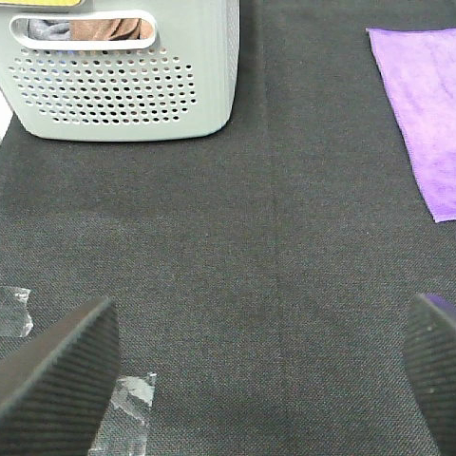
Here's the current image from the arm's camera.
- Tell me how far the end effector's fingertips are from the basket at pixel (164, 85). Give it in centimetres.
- 31.1 cm.
